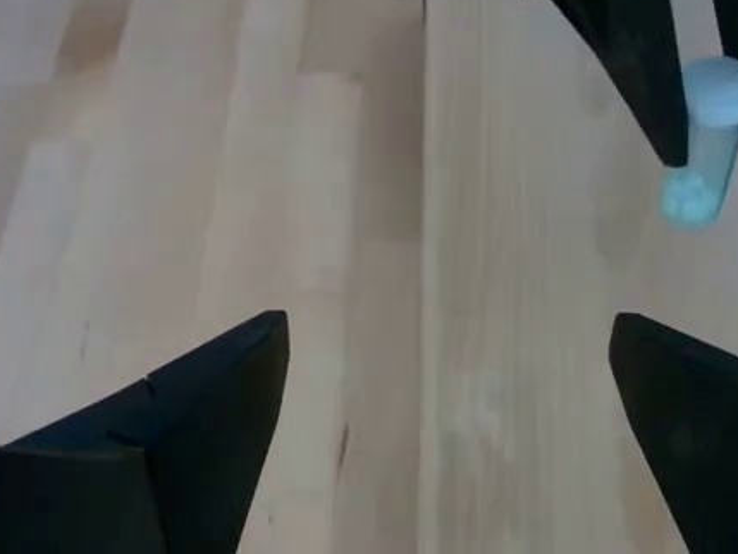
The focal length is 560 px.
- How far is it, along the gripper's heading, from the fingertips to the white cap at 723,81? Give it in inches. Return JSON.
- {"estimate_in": 3.3}
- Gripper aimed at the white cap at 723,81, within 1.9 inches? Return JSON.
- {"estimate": false}
